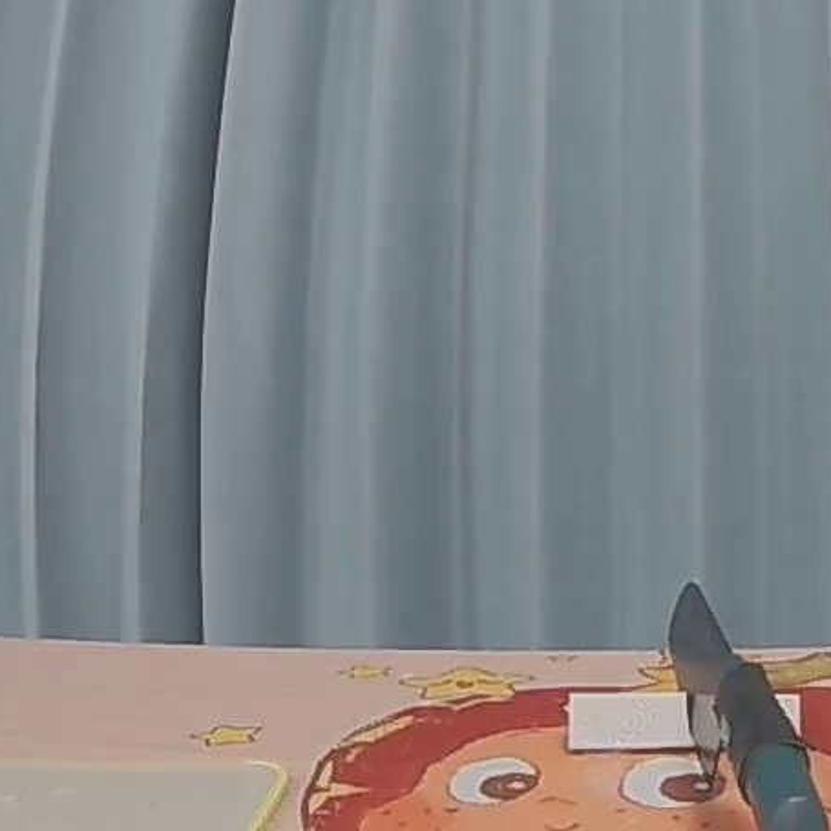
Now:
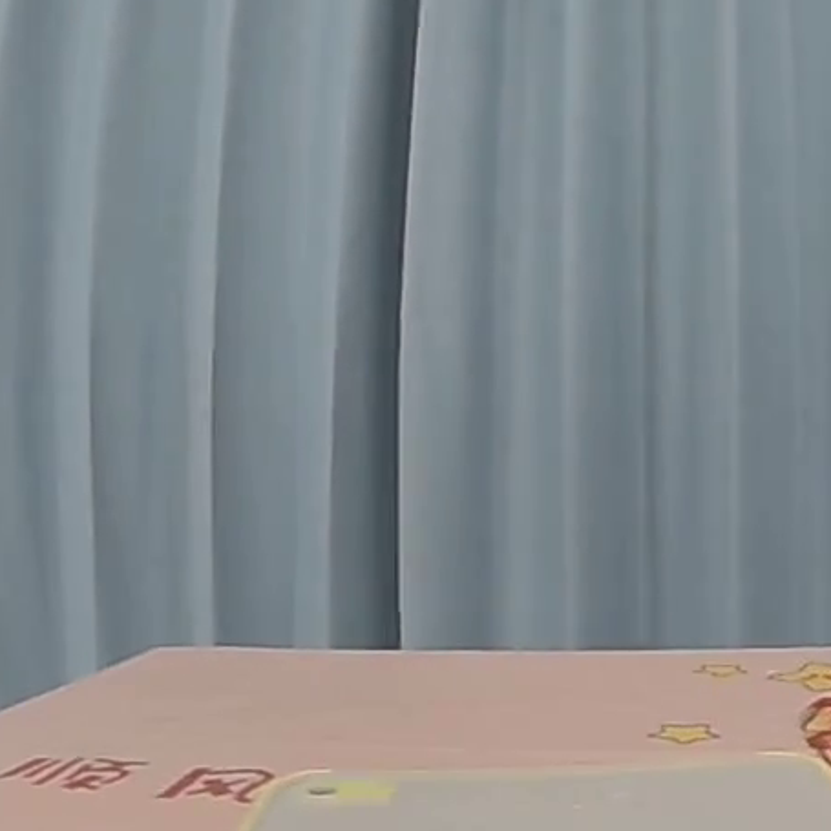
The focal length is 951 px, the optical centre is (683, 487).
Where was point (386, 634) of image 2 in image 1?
[188, 623]
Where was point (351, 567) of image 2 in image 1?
[161, 555]
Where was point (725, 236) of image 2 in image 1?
[532, 221]
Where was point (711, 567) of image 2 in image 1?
[515, 562]
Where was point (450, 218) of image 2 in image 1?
[259, 207]
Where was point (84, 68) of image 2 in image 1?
out of view
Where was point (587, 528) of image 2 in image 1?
[390, 522]
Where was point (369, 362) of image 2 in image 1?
[181, 353]
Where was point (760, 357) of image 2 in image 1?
[568, 346]
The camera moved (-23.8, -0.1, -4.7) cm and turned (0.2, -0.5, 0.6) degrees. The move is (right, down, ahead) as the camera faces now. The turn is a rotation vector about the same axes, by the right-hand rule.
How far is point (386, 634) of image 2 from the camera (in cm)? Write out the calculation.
In image 1: (188, 623)
Lens distortion: too large to triangulate
Depth by eye ~ 122.0 cm
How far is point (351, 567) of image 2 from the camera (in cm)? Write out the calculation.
In image 1: (161, 555)
Lens distortion: too large to triangulate
Depth by eye ~ 119.8 cm
